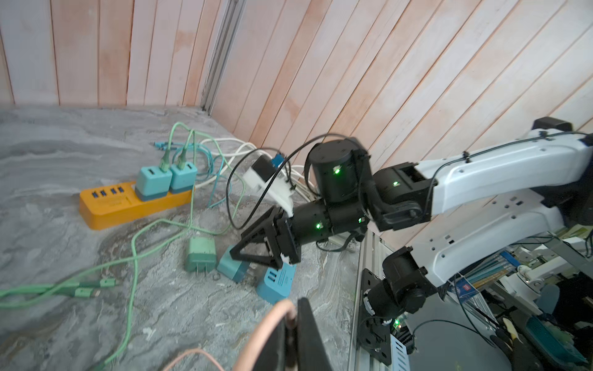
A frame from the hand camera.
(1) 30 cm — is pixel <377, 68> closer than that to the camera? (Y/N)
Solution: N
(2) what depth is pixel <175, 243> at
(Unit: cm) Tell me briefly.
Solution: It's about 33.2 cm away.
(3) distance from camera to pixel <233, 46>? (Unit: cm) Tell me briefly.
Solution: Approximately 68.7 cm.
